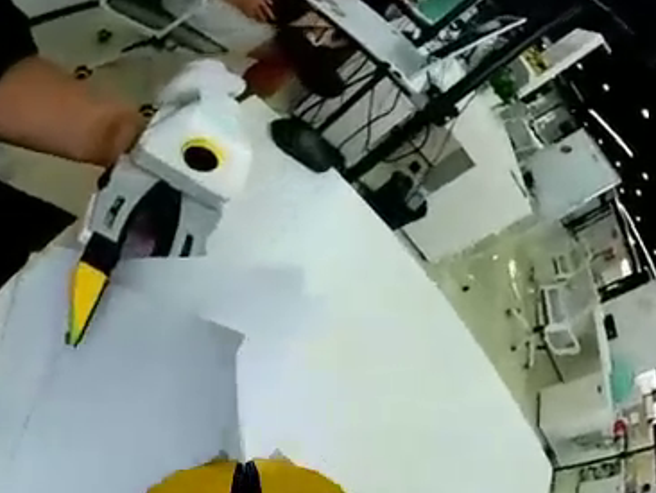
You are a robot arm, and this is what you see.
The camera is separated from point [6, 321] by 0.194 metres.
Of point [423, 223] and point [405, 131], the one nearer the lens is point [405, 131].
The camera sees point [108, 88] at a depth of 1.251 metres.
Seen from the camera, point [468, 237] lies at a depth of 2.052 metres.
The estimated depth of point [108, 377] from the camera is 0.228 metres.
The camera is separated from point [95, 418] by 0.212 metres.
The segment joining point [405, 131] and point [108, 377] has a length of 0.776 metres.
